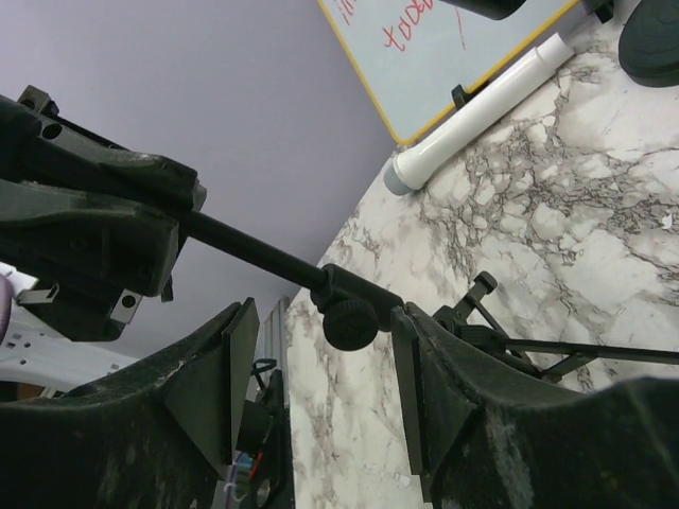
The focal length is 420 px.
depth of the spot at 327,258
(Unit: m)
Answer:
Roughly 0.692 m.
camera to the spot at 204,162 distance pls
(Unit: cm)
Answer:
Its depth is about 67.2 cm.
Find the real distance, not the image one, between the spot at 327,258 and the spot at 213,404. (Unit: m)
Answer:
Roughly 0.590 m.
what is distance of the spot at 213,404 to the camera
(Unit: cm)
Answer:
That's 10.2 cm.
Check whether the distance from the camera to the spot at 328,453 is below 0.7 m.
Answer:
Yes.
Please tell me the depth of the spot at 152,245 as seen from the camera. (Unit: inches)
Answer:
About 6.0 in.
